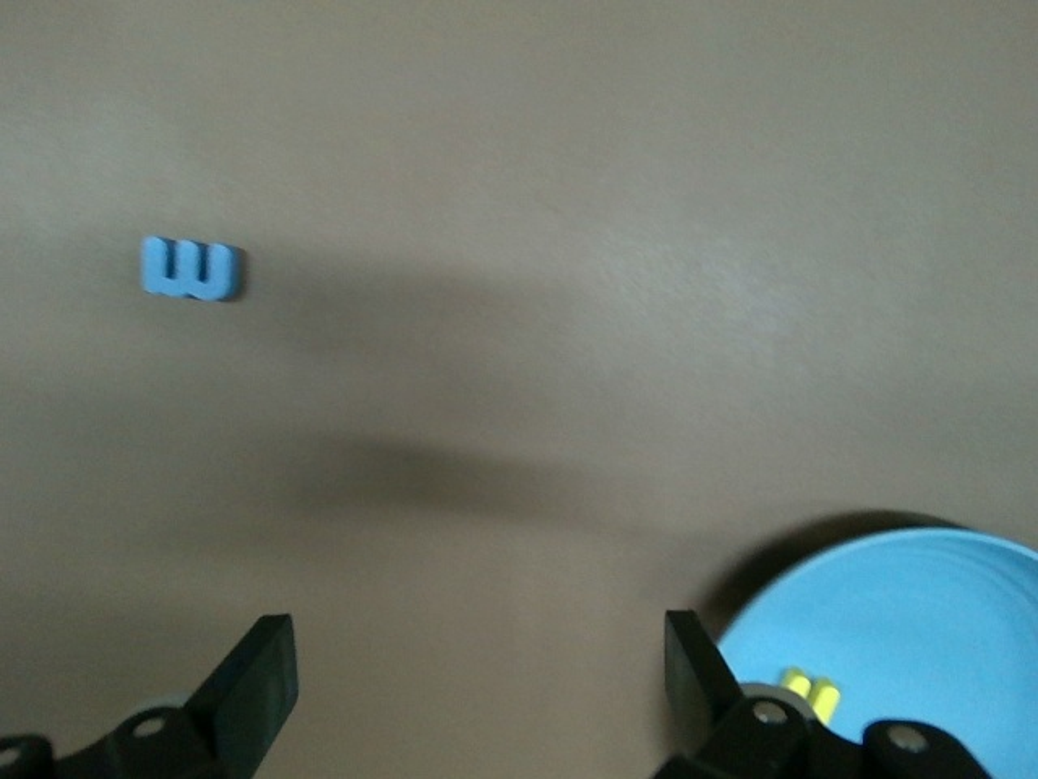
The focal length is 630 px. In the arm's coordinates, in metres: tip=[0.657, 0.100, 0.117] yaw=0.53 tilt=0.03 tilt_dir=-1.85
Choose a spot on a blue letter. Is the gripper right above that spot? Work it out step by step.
Blue letter: pixel (193, 271)
Where the gripper would land: (502, 488)
Gap right in the image ~ -0.127 m
Gap up in the image ~ 0.098 m
Image right, in the arm's axes = (cos(yaw), sin(yaw)) = (cos(0.53), sin(0.53)) = (0.863, 0.506)
Image up, in the arm's axes = (-sin(yaw), cos(yaw)) = (-0.506, 0.863)
Move = gap right * image right + gap up * image up = -0.127 * (0.863, 0.506) + 0.098 * (-0.506, 0.863) = (-0.159, 0.020) m
Goal = tip + move = (0.657, 0.100) + (-0.159, 0.020) = (0.498, 0.120) m
Distance to move = sqrt((-0.159)**2 + 0.020**2) = 0.160 m
Lined up (within 0.02 m)? 0.160 >= 0.02, so no
